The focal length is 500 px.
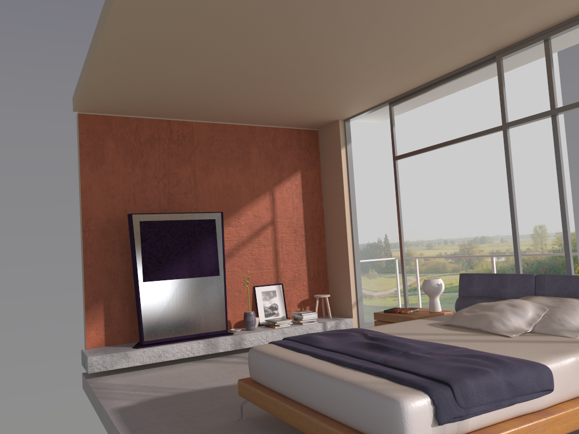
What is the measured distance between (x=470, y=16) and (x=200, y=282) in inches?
165

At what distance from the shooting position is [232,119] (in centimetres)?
697

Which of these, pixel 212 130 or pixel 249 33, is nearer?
pixel 249 33

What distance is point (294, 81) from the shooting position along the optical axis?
5566 millimetres

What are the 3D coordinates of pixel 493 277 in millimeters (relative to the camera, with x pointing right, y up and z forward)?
(1899, -565, 4658)

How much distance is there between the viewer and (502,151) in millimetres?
22968

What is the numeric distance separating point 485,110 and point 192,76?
20.9 metres

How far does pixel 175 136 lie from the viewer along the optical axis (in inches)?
266

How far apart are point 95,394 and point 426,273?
20.2 meters

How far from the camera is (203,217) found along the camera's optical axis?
643cm

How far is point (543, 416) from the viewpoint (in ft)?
8.94

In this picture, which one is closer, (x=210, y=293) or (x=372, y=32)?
(x=372, y=32)

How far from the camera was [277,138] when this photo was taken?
7.50 m

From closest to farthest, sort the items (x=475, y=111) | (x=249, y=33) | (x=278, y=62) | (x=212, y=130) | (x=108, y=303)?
(x=249, y=33), (x=278, y=62), (x=108, y=303), (x=212, y=130), (x=475, y=111)

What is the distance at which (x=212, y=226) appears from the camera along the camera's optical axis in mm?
6467

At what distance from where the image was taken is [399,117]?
23.9 m

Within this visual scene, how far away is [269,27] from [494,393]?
10.5 ft

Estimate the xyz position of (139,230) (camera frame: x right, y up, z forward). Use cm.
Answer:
(-180, -16, 602)

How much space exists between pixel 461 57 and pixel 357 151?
19190 millimetres

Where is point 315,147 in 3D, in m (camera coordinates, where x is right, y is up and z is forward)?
(0.41, 1.08, 7.81)

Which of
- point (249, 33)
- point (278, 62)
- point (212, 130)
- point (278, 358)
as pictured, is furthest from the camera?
point (212, 130)

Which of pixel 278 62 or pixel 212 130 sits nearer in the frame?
pixel 278 62

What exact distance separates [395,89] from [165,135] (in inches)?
119
